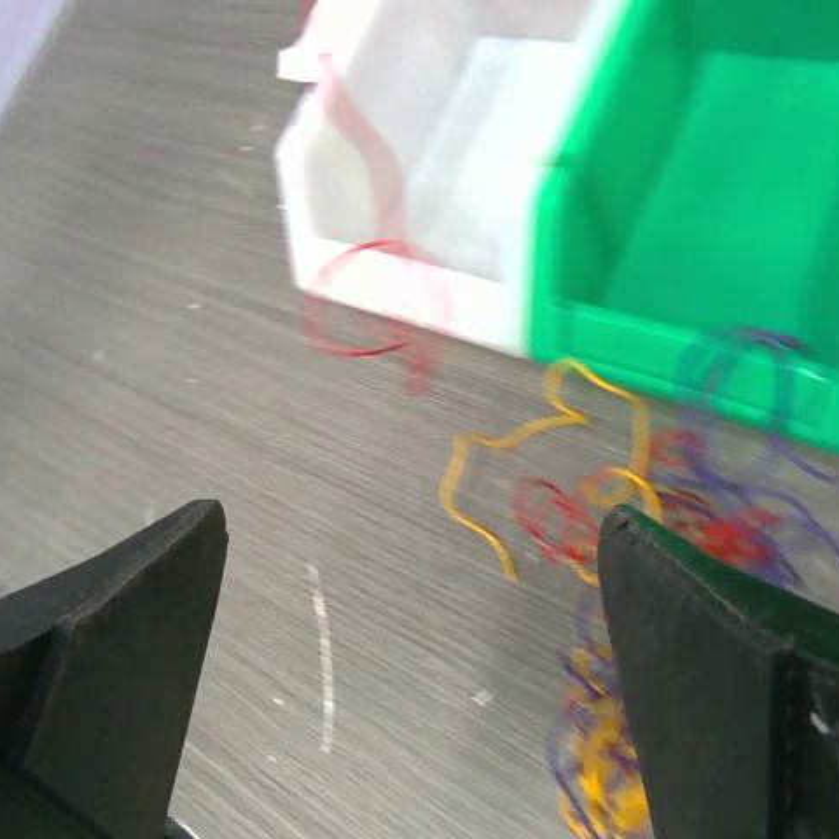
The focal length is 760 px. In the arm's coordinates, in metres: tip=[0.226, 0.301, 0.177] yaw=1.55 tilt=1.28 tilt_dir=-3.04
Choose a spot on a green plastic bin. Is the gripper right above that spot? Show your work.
Green plastic bin: pixel (747, 196)
Spot straight below the gripper: (581, 622)
Gap right in the picture: about 0.086 m
Gap up in the picture: about 0.166 m
Picture right, in the arm's axes = (cos(yaw), sin(yaw)) = (cos(1.55), sin(1.55)) = (0.021, 1.000)
Picture up, in the arm's axes = (-sin(yaw), cos(yaw)) = (-1.000, 0.021)
Move = gap right * picture right + gap up * picture up = 0.086 * (0.021, 1.000) + 0.166 * (-1.000, 0.021) = (-0.164, 0.089) m
Goal = tip + move = (0.226, 0.301) + (-0.164, 0.089) = (0.062, 0.390) m
Distance to move = sqrt((-0.164)^2 + 0.089^2) = 0.187 m
Lined up (within 0.02 m)? 0.187 >= 0.02, so no
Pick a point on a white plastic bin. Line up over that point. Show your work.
White plastic bin: pixel (464, 70)
Spot straight below the gripper: (581, 622)
Gap right in the picture: about -0.035 m
Gap up in the picture: about 0.281 m
Picture right, in the arm's axes = (cos(yaw), sin(yaw)) = (cos(1.55), sin(1.55)) = (0.021, 1.000)
Picture up, in the arm's axes = (-sin(yaw), cos(yaw)) = (-1.000, 0.021)
Move = gap right * picture right + gap up * picture up = -0.035 * (0.021, 1.000) + 0.281 * (-1.000, 0.021) = (-0.282, -0.029) m
Goal = tip + move = (0.226, 0.301) + (-0.282, -0.029) = (-0.056, 0.272) m
Distance to move = sqrt((-0.282)^2 + (-0.029)^2) = 0.283 m
Lined up to begin with (within 0.02 m)? 0.283 >= 0.02, so no
